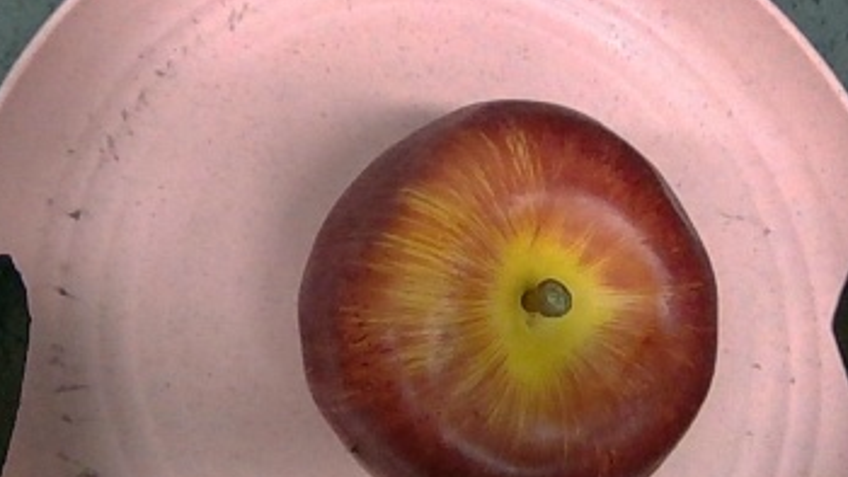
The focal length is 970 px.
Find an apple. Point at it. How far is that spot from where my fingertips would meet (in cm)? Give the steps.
Where the fingertips would meet: at (427, 292), depth ≈ 10.2 cm
Apple: at (512, 325), depth ≈ 16.7 cm
Ahead = object depth - fingertip depth = 16.7 - 10.2 = 6.5 cm
Right of the fingertips ≈ 2.1 cm
Down from the fingertips ≈ 1.8 cm
Distance = √(ahead² + right² + down²) = √(6.5² + 2.1² + 1.8²) = 7.1 cm
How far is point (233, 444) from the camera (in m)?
0.216
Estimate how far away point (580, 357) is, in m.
0.167
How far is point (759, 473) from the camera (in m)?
0.227
